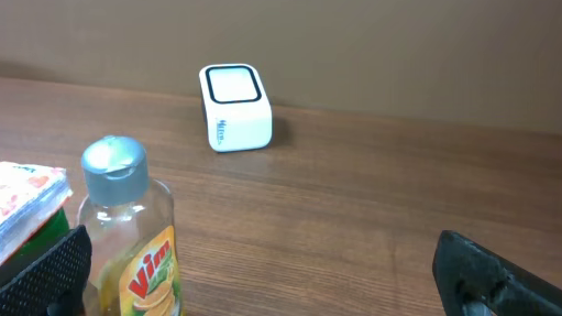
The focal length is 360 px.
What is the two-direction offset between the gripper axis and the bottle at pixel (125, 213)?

Move the gripper 7.2 cm to the left and 5.2 cm down.

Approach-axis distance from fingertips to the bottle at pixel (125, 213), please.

7.6 cm along the approach axis.

